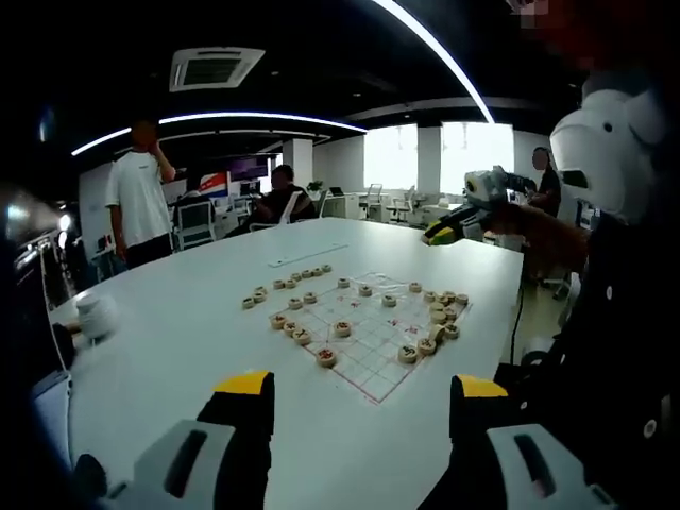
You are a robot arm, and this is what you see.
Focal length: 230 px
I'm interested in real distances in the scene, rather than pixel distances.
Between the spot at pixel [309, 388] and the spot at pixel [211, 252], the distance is 79 cm.
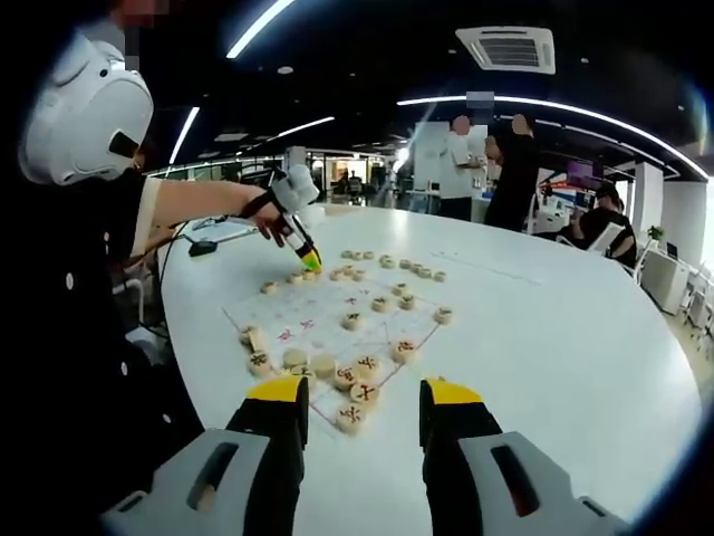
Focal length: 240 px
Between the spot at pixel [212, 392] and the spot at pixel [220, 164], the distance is 676 cm.
